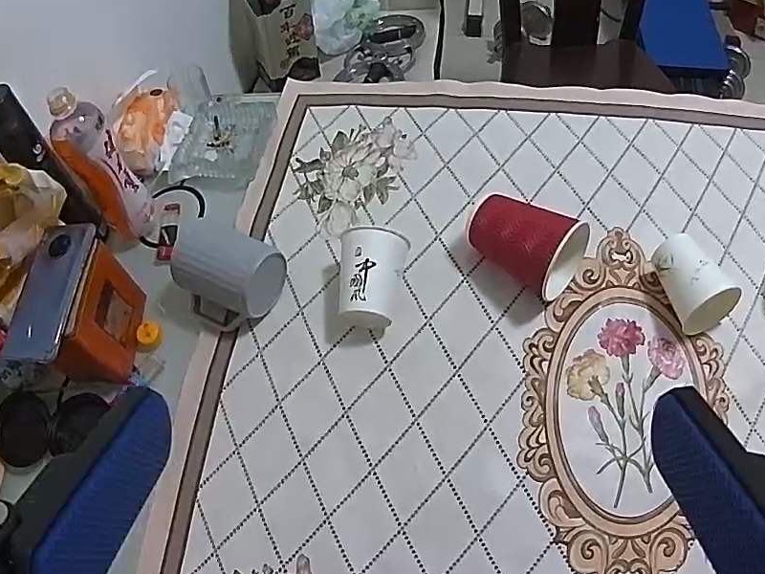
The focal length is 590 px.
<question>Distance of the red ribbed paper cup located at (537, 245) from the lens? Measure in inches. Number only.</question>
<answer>22.2</answer>
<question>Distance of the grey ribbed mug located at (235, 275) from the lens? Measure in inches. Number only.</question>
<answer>22.6</answer>
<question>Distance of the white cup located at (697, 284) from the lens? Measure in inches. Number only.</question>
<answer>21.0</answer>
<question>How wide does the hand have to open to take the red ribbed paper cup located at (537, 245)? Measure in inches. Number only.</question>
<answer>3.0</answer>
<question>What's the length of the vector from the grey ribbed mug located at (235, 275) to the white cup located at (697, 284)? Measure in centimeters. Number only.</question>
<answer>46.4</answer>
